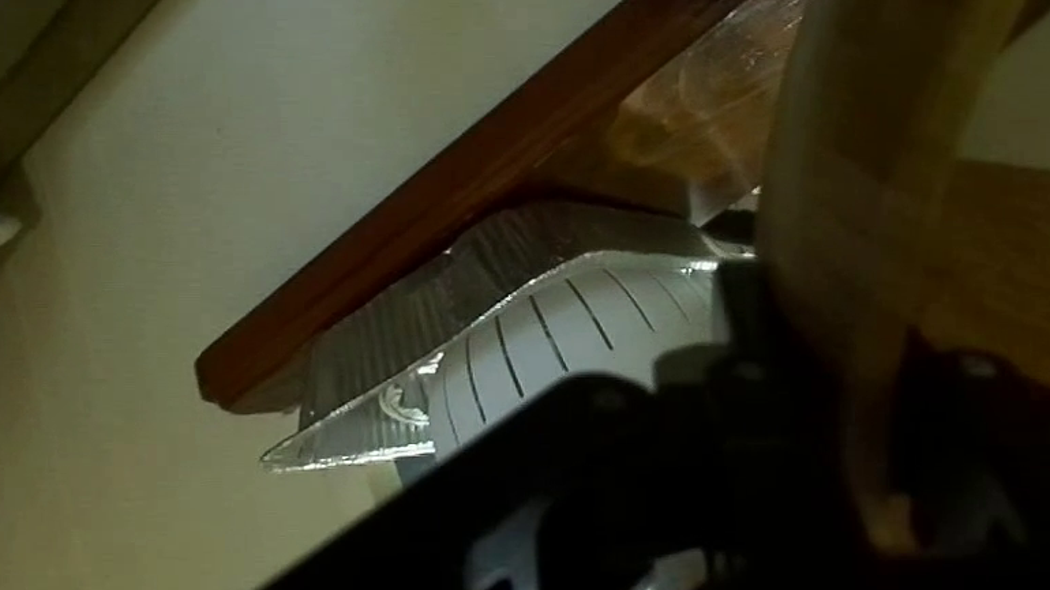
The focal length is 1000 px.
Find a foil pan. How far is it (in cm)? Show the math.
Pixel: (539, 243)
Opposite edges: (263, 456), (649, 215)
Size in pixels = √((649 − 263)² + (456 − 215)²) = 455 px
True size ≈ 25.8 cm
Depth = focal length × true size ÷ size in pixels = 1000 × 25.8 ÷ 455 = 56.7 cm
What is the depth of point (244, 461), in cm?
74.5
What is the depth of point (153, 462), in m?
0.80
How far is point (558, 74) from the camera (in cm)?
52.7
